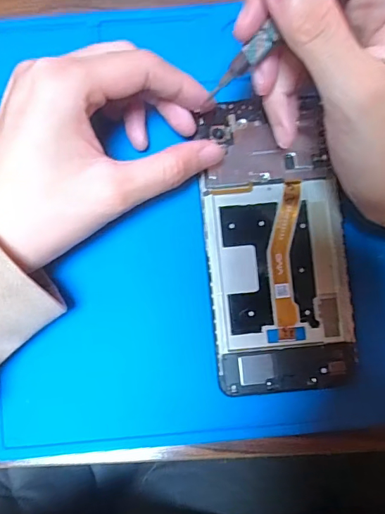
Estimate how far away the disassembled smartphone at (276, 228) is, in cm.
22.9
